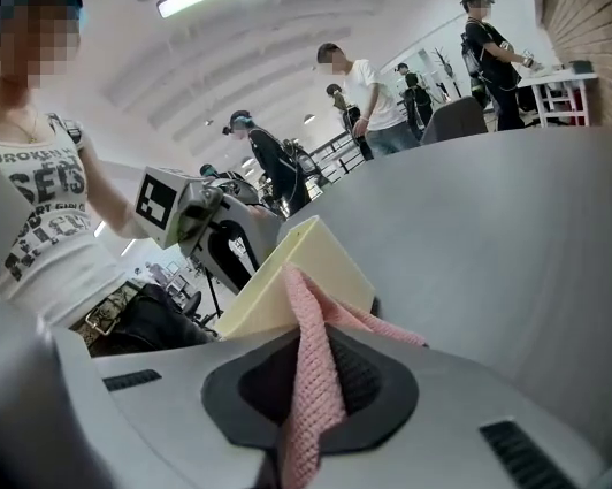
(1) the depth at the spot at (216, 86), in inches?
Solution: 102.0 inches
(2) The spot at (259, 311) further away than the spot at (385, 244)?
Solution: No
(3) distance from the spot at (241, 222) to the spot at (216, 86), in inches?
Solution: 174.6 inches
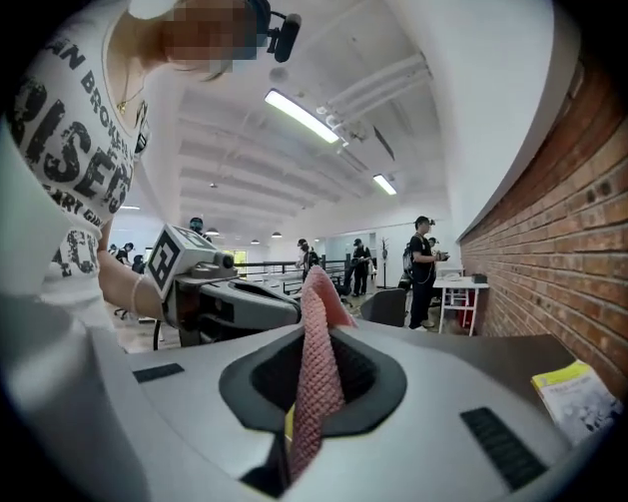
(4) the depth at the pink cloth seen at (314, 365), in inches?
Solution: 2.9 inches
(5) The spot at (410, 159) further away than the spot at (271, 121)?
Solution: Yes
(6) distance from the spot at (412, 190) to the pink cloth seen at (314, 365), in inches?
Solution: 217.7 inches
